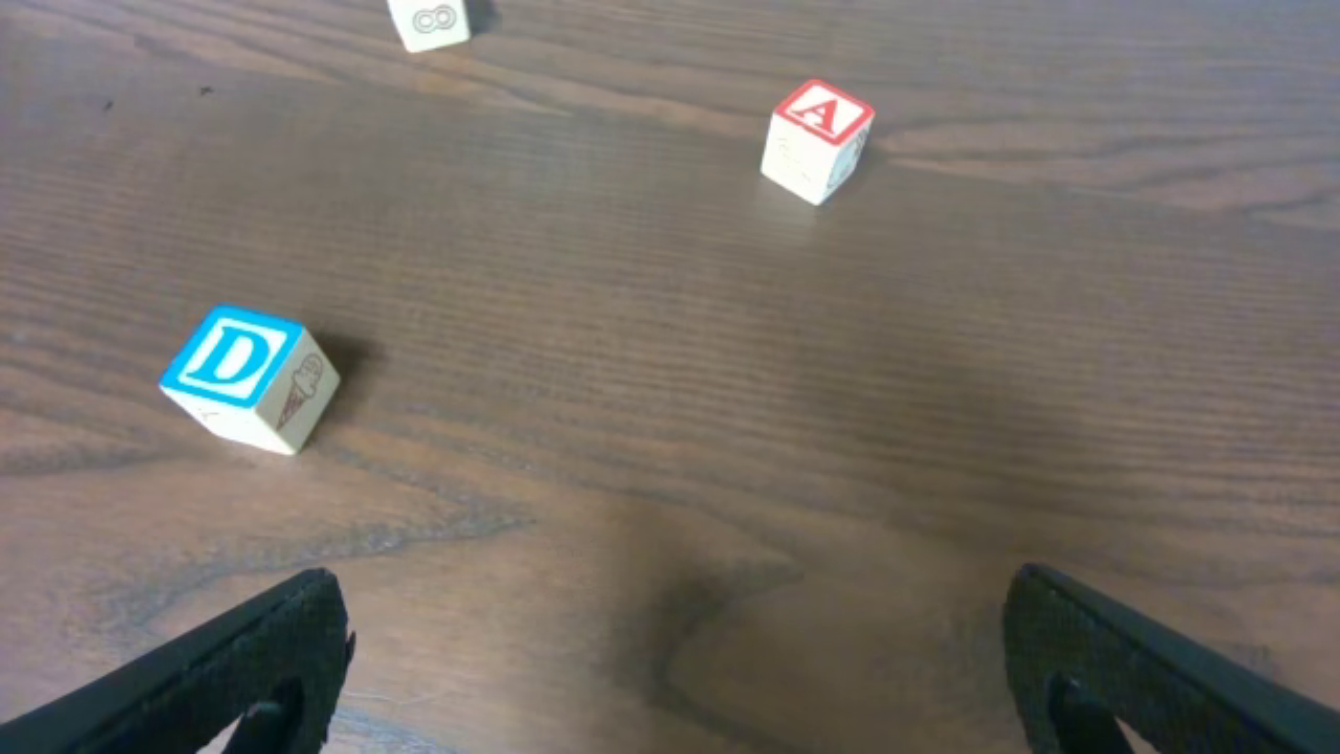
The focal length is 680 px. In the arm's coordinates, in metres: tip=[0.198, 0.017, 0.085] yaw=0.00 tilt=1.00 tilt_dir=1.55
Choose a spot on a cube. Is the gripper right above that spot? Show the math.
Cube: pixel (248, 378)
Going straight down, the gripper lands at: (650, 712)
Offset right in the image ≈ -0.115 m
Offset up in the image ≈ 0.078 m
Image right, in the arm's axes = (cos(yaw), sin(yaw)) = (cos(0.00), sin(0.00)) = (1.000, 0.000)
Image up, in the arm's axes = (-sin(yaw), cos(yaw)) = (0.000, 1.000)
Move = offset right × image right + offset up × image up = -0.115 × (1.000, 0.000) + 0.078 × (0.000, 1.000) = (-0.115, 0.078) m
Goal = tip + move = (0.198, 0.017) + (-0.115, 0.078) = (0.083, 0.095) m
Distance to move = √((-0.115)² + 0.078²) = 0.139 m
Lined up (within 0.02 m)? 0.139 ≥ 0.02, so no
